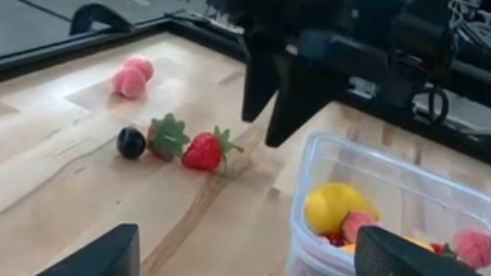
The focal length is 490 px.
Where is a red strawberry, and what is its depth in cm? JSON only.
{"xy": [209, 148], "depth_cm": 44.9}
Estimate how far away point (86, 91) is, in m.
0.54
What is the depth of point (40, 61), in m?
0.56
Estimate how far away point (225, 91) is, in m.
0.66
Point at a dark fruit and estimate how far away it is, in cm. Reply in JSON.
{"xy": [132, 142], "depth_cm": 43.4}
